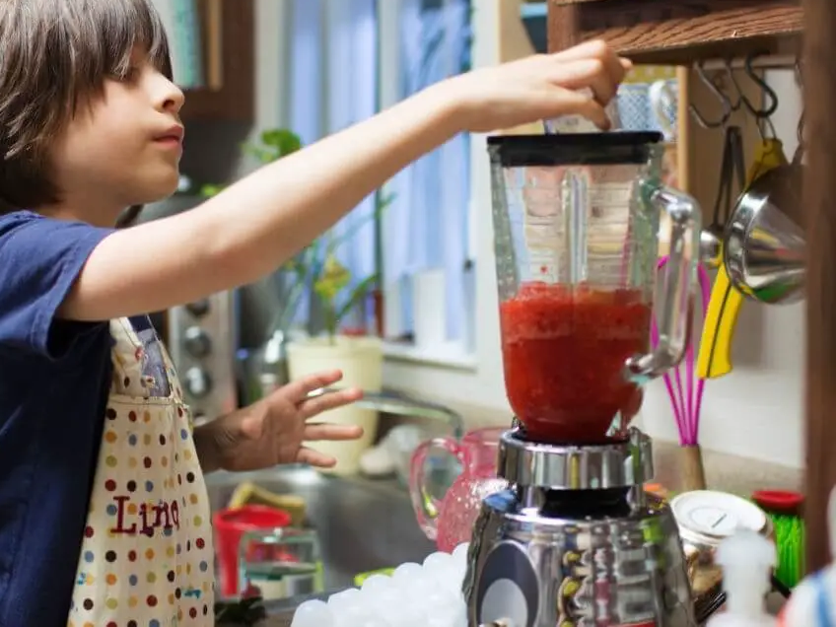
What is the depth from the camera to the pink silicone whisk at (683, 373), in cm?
145.2
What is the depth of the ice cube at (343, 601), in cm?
106.3
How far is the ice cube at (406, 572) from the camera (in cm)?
109.4
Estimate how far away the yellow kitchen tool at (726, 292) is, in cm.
134.8
